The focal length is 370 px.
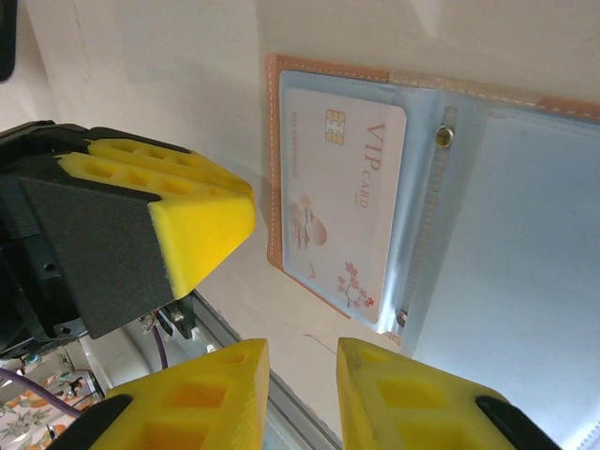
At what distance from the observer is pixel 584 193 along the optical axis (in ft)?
0.26

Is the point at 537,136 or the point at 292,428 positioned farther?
the point at 292,428

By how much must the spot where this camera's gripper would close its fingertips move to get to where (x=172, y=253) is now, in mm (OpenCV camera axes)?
(-42, -24, 24)

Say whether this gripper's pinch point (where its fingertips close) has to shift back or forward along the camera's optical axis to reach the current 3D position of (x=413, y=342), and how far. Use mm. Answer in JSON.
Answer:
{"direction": "forward", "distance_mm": 38}

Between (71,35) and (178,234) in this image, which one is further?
(71,35)

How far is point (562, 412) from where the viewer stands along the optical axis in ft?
0.33

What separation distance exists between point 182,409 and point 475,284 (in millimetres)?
85

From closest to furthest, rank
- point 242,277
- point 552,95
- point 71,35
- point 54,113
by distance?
point 552,95 → point 242,277 → point 71,35 → point 54,113

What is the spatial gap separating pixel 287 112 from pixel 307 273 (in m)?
0.07

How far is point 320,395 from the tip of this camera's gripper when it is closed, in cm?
14.5

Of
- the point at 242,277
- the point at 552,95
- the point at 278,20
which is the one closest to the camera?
the point at 552,95

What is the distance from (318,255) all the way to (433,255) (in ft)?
0.19

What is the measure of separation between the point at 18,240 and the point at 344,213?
10.8 cm

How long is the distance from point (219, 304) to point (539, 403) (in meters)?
0.23

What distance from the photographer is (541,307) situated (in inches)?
3.72

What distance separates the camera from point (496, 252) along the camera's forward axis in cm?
9.8

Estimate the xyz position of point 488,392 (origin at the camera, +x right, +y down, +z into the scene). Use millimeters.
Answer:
(34, 30, 65)

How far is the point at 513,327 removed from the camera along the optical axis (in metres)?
0.10

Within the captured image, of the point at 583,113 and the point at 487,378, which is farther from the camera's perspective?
the point at 487,378

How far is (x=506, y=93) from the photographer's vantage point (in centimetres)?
9.3

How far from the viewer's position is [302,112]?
13.7cm

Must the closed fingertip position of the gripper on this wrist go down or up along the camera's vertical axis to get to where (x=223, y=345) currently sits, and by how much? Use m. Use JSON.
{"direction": "down", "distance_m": 0.072}

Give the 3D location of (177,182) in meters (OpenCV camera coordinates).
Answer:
(-0.043, -0.015, 0.130)

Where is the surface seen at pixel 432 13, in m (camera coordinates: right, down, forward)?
(0.037, -0.058, 0.100)

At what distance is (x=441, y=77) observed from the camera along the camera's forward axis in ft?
0.34

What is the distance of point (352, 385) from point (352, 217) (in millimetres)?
74

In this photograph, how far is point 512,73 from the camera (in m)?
0.09
